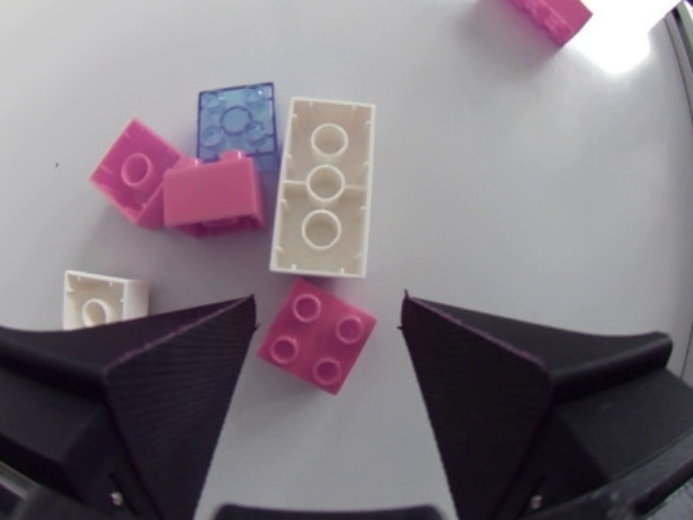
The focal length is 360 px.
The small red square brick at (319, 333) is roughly 1 inch across.
